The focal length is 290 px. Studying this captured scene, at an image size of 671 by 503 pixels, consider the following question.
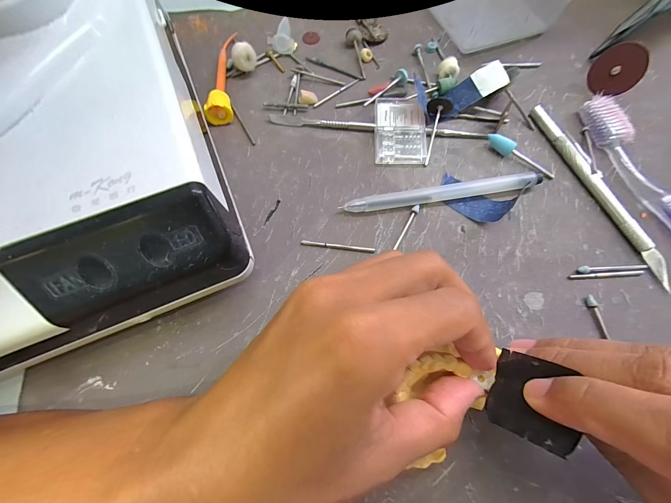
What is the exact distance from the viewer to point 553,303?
0.534ft

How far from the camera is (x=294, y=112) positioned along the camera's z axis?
0.672 feet

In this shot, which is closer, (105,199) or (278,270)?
(105,199)

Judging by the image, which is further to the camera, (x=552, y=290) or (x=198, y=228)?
(x=552, y=290)

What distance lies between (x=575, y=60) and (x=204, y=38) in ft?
0.975

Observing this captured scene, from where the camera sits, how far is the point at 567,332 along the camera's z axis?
15.9 cm

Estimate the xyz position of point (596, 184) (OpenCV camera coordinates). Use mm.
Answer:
(166, -43, 183)

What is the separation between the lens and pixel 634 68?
197 millimetres

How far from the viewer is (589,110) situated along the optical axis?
20.0 centimetres

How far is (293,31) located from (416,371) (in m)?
0.265

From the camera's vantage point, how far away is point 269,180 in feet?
0.611

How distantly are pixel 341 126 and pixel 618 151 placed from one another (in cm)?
18.4

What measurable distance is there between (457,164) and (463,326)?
133 mm

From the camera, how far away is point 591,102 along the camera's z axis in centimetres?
20.0

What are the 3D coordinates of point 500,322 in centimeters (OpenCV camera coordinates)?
(9.1, 3.9, 15.8)

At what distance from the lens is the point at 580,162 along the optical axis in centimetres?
18.8

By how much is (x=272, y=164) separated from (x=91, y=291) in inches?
4.81

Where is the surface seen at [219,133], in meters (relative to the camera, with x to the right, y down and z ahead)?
(-0.081, -0.083, 0.200)

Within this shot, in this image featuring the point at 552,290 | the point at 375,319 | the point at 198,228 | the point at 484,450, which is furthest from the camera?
the point at 552,290

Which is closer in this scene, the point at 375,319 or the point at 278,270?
the point at 375,319

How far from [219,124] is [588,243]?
0.251m

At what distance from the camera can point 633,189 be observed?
18.7 centimetres

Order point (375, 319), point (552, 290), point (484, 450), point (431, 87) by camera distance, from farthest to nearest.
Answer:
point (431, 87), point (552, 290), point (484, 450), point (375, 319)
